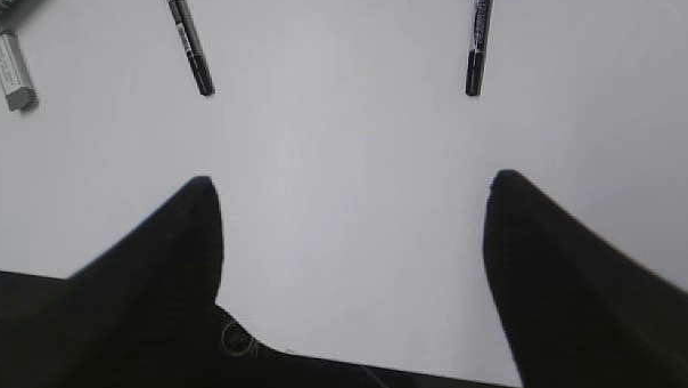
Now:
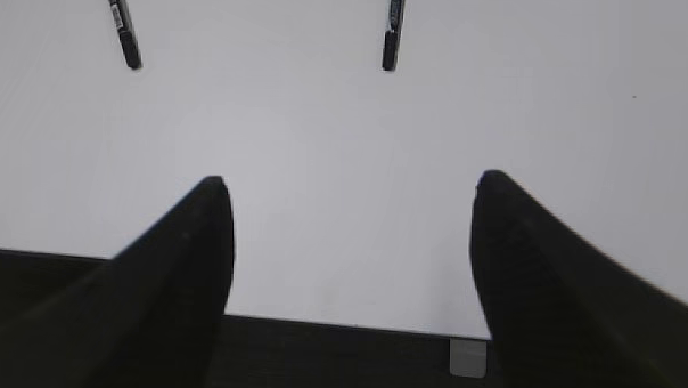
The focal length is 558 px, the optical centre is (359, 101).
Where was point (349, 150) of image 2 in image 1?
[429, 189]
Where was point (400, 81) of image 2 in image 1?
[484, 108]
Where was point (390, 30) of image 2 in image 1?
[474, 49]
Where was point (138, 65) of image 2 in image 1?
[210, 91]
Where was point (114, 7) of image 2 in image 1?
[180, 26]
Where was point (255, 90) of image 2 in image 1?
[330, 119]
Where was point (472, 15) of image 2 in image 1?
[569, 24]
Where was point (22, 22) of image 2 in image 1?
[90, 40]
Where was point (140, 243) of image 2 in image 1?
on the gripper
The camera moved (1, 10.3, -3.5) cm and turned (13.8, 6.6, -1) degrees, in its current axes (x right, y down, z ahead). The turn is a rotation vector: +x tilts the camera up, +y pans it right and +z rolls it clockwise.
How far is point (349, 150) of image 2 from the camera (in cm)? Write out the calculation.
In image 1: (429, 189)
Lens distortion: small
With the camera's turn undone = (429, 189) rotated by (-13.8, -6.6, 1) degrees = (364, 335)
Parallax in y = 335 - 150 = 185 px
Pixels from centre = 335 - 101 = 234 px
Depth = (focal length × move down - pixels from centre × move ahead) / parallax = (558 × 10.3 - 234 × (-3.5)) / 185 = (5747.4 - (-819)) / 185 = 6566.4 / 185 = 35.5 cm
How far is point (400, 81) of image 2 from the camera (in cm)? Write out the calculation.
In image 1: (484, 108)
Lens distortion: small
With the camera's turn undone = (484, 108) rotated by (-13.8, -6.6, 1) degrees = (419, 246)
Parallax in y = 246 - 81 = 165 px
Pixels from centre = 246 - 101 = 145 px
Depth = (focal length × move down - pixels from centre × move ahead) / parallax = (558 × 10.3 - 145 × (-3.5)) / 165 = (5747.4 - (-507.5)) / 165 = 6254.9 / 165 = 37.9 cm
